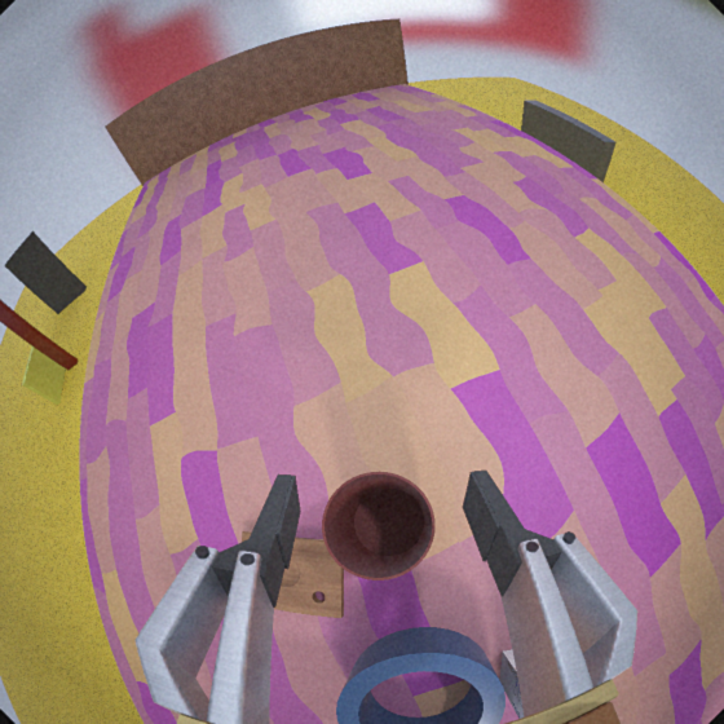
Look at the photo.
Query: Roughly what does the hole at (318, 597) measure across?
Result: ~0.01 metres
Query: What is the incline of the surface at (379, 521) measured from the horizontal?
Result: ~0°
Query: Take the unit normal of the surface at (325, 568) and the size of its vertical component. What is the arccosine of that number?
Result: ~0°
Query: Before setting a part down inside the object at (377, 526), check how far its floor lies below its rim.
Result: ~0.07 metres
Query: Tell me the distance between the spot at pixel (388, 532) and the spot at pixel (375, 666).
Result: ~0.10 metres
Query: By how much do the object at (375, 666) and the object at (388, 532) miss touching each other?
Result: ~0.06 metres
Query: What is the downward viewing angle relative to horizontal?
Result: ~61°
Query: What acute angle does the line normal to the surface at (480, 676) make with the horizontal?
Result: ~90°
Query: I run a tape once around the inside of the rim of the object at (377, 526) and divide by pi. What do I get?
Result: ~0.05 metres
